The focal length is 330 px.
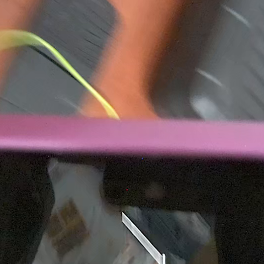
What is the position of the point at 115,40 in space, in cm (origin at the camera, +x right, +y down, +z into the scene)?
(-1.7, -8.1, 32.1)

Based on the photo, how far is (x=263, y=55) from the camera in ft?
1.102

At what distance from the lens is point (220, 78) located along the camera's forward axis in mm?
293

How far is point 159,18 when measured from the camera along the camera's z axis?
1.153ft

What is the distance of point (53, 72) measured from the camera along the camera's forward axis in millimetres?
278

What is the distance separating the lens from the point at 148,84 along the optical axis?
34.9 cm

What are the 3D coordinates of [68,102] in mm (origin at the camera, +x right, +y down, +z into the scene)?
(-56, -23, 290)

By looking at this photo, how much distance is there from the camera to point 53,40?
275 mm

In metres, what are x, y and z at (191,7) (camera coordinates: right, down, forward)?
(0.060, -0.117, 0.351)

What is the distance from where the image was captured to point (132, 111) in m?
0.340

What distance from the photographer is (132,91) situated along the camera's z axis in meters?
0.339

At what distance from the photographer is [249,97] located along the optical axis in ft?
1.077
